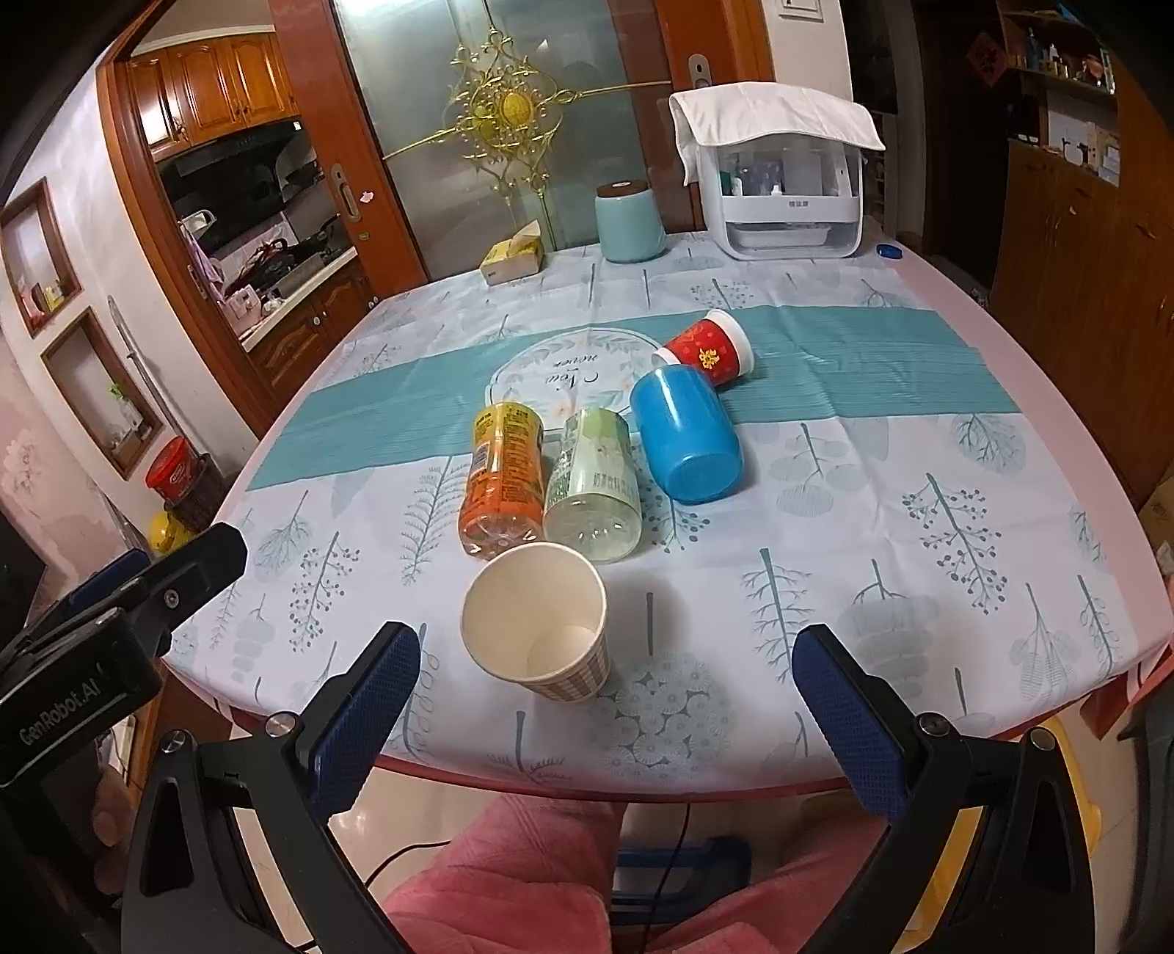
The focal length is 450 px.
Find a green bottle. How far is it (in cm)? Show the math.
Location: (596, 481)
Edge pixels: (548, 484), (637, 484)
Size in pixels = 637 - 548 = 89 px
True size: about 7.4 cm
Depth = focal length * true size / size in pixels = 450 * 7.4 / 89 = 37.4 cm
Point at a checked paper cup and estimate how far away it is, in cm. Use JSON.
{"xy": [541, 630], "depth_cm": 32.6}
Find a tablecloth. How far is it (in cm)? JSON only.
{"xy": [918, 514], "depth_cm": 36.1}
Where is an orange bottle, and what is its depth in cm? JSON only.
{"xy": [503, 481], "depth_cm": 38.8}
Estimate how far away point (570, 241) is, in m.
1.062
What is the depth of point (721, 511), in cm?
41.4
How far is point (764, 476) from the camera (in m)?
0.430
